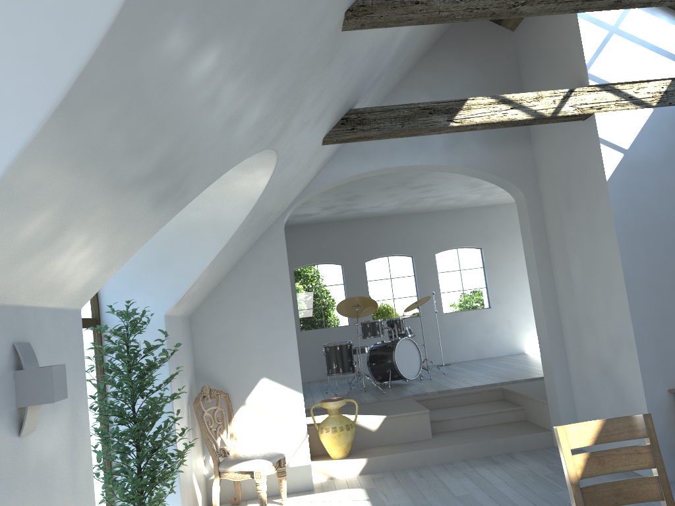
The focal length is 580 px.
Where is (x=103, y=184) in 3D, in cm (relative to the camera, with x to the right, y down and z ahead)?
(-80, -23, 201)

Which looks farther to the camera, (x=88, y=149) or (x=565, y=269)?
(x=565, y=269)

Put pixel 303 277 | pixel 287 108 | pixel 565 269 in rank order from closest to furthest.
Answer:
1. pixel 287 108
2. pixel 565 269
3. pixel 303 277

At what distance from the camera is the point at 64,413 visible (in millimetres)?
2438

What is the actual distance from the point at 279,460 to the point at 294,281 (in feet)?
19.7

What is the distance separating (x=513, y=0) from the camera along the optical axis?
296cm

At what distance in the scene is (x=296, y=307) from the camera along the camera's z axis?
11011 millimetres

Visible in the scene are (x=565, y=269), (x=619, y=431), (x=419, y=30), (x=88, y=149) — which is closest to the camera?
(x=88, y=149)

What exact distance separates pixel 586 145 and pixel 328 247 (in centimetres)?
650

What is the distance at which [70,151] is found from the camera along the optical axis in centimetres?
167

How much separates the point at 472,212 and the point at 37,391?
10.2m

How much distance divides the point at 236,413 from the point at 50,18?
4839 mm

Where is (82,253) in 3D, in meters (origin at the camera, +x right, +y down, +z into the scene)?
(-1.00, 0.00, 2.29)

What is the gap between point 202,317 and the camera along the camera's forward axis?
5800 millimetres

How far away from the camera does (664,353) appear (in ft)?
15.8

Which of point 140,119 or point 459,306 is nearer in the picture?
point 140,119

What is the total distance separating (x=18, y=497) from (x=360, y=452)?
472 cm

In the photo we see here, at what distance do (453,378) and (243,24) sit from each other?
755 cm

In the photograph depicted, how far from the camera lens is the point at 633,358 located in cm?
486

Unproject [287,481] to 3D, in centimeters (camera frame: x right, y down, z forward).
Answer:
(-48, 222, 568)

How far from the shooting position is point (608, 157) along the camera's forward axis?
16.3 ft

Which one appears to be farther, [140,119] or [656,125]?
[656,125]

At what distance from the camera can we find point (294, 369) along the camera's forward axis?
5.81m
